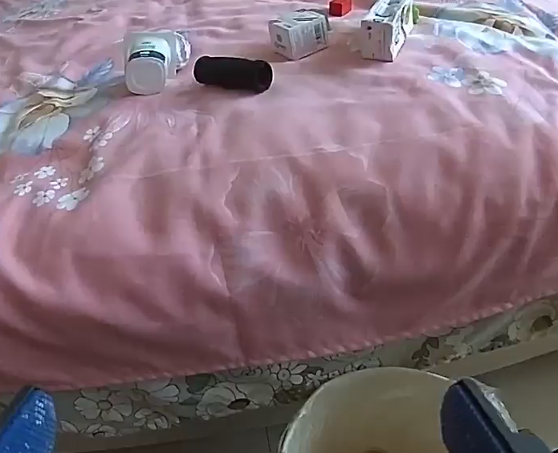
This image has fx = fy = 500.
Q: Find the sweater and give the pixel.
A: I don't see the sweater anywhere in the frame.
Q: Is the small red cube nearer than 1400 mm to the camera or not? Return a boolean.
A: true
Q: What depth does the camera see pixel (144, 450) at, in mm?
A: About 761 mm from the camera.
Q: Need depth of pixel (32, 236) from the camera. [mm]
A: It's 382 mm away.
